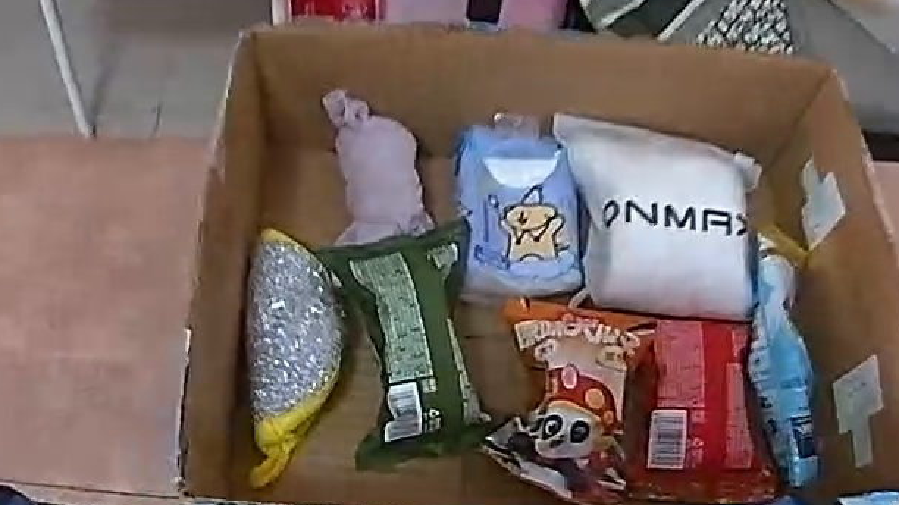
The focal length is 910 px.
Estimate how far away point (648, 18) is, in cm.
102.7
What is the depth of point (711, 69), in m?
0.469
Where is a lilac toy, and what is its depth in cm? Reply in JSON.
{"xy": [378, 166], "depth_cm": 48.1}
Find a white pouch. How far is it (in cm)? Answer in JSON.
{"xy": [664, 220], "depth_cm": 45.1}
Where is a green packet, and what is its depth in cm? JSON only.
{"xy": [410, 357], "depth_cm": 41.6}
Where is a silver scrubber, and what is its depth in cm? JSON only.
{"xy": [293, 342], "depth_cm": 43.1}
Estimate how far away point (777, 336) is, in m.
0.429
